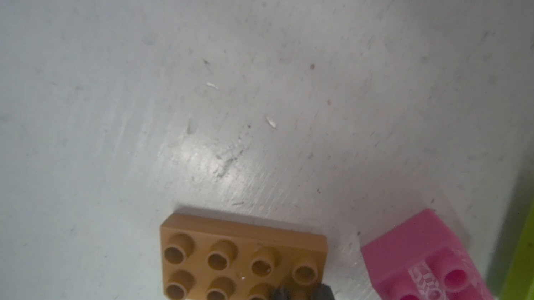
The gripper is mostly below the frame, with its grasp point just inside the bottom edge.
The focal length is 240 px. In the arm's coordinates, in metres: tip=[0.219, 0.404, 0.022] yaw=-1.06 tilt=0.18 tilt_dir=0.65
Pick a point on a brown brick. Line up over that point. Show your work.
Brown brick: pixel (236, 267)
Where the gripper would land: (289, 294)
Offset right in the picture: about -0.020 m
Offset up in the picture: about 0.011 m
Picture right, in the arm's axes = (cos(yaw), sin(yaw)) = (cos(-1.06), sin(-1.06)) = (0.489, -0.872)
Picture up, in the arm's axes = (-sin(yaw), cos(yaw)) = (0.872, 0.489)
Move = offset right * picture right + offset up * picture up = -0.020 * (0.489, -0.872) + 0.011 * (0.872, 0.489) = (0.000, 0.023) m
New position = tip + move = (0.219, 0.404) + (0.000, 0.023) = (0.219, 0.427) m
Length of the move = sqrt(0.000^2 + 0.023^2) = 0.023 m
Lined up already (within 0.02 m)? 0.023 >= 0.02, so no
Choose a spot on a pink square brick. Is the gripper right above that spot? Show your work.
Pink square brick: pixel (424, 278)
Where the gripper would land: (289, 294)
Offset right in the picture: about 0.045 m
Offset up in the picture: about 0.016 m
Picture right, in the arm's axes = (cos(yaw), sin(yaw)) = (cos(-1.06), sin(-1.06)) = (0.489, -0.872)
Picture up, in the arm's axes = (-sin(yaw), cos(yaw)) = (0.872, 0.489)
Move = offset right * picture right + offset up * picture up = 0.045 * (0.489, -0.872) + 0.016 * (0.872, 0.489) = (0.036, -0.031) m
New position = tip + move = (0.219, 0.404) + (0.036, -0.031) = (0.255, 0.373) m
Length of the move = sqrt(0.036^2 + (-0.031)^2) = 0.048 m
Lined up (within 0.02 m)? 0.048 >= 0.02, so no
